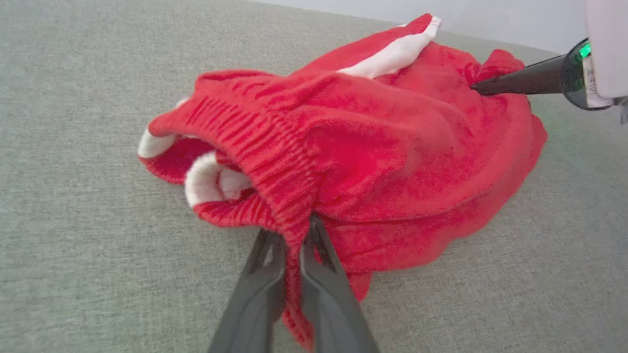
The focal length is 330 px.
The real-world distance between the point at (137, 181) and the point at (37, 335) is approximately 0.065 m.
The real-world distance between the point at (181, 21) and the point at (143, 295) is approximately 0.205 m.
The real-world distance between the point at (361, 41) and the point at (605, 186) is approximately 0.204 m.
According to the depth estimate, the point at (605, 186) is 0.231 m from the camera.
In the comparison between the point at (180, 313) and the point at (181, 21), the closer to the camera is the point at (180, 313).
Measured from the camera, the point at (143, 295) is 0.114 m away.
